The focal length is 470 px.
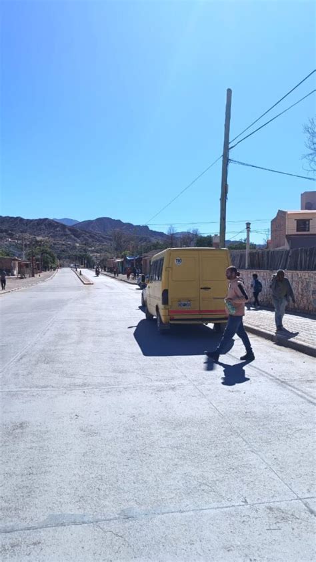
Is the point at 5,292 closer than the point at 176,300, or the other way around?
the point at 176,300

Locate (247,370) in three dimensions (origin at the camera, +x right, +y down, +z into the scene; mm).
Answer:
(1460, 1460, 7664)

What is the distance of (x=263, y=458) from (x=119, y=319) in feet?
37.6

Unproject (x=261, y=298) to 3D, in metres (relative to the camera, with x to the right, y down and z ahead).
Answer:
(4.18, 0.69, 18.84)

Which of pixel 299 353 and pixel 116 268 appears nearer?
pixel 299 353

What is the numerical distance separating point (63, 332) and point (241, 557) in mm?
9970

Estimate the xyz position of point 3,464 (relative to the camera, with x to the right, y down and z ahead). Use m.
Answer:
(-1.36, 1.61, 4.11)

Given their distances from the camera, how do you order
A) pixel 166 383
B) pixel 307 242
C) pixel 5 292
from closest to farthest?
pixel 166 383 → pixel 5 292 → pixel 307 242

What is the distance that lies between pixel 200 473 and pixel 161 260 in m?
8.35

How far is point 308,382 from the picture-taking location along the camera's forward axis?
6.80m

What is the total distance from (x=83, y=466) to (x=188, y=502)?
107 centimetres

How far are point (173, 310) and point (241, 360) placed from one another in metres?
2.94

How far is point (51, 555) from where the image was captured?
283cm

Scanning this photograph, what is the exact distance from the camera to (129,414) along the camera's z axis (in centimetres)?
543

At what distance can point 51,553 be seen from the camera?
2.85 metres

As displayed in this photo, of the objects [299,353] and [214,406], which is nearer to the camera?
[214,406]

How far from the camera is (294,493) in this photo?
353 cm

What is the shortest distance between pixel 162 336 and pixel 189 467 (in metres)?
7.59

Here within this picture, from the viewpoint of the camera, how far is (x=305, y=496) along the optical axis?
349 cm

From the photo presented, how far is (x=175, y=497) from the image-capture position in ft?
11.4

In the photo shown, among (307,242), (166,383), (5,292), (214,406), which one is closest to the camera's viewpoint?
(214,406)

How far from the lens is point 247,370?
7.66 m

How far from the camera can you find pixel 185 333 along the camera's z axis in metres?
12.3
